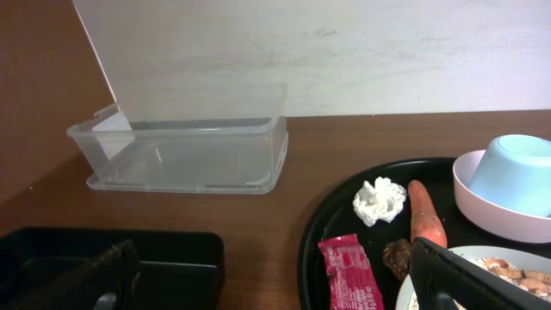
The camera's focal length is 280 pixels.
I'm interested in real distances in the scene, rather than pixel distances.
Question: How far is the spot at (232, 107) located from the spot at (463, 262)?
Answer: roughly 60.7 cm

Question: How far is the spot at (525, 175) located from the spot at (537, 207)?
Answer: roughly 3.6 cm

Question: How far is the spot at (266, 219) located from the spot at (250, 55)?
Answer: roughly 36.6 cm

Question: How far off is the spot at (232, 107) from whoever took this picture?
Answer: roughly 64.4 cm

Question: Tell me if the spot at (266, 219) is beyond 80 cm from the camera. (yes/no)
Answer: no

